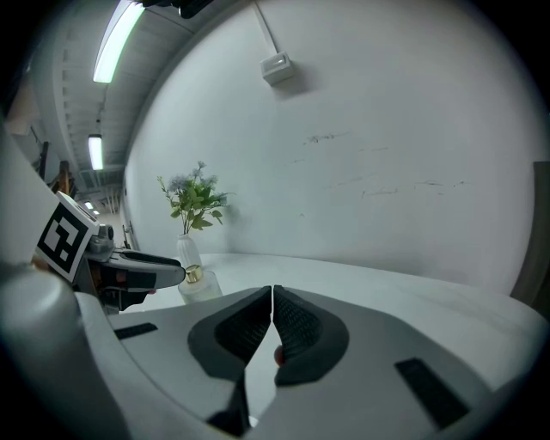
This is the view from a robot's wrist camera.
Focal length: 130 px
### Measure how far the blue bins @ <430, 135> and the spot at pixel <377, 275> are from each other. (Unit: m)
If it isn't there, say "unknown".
unknown

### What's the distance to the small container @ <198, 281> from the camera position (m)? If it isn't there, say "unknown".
Around 0.171 m

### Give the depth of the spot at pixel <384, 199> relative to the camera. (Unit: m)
Around 0.237 m

